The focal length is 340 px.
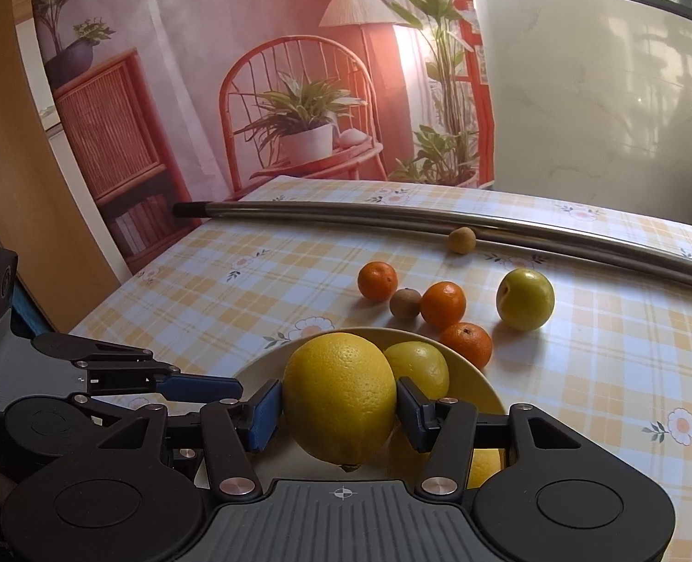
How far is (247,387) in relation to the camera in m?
0.23

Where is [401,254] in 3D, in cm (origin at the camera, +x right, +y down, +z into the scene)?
(5.9, -2.8, 36.2)

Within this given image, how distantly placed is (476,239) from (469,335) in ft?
0.56

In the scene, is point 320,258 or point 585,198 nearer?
point 320,258

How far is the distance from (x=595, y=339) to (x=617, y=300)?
0.202 ft

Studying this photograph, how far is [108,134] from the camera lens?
54.8cm

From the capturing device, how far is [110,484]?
0.04 metres

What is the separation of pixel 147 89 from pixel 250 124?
0.847ft

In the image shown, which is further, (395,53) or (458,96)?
(458,96)

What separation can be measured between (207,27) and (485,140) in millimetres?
943

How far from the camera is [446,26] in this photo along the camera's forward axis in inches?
32.09

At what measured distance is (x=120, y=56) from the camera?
0.48 meters

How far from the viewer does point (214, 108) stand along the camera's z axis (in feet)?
2.15

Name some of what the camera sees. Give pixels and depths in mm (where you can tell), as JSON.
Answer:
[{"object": "large yellow citrus fruit", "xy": [340, 395], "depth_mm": 116}, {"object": "yellow-green fruit", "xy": [417, 368]}]

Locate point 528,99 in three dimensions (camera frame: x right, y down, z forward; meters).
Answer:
(0.684, -0.697, 1.030)

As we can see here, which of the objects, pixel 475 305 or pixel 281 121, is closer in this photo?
pixel 475 305

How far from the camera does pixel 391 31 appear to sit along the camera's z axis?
753mm

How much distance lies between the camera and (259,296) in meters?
0.35
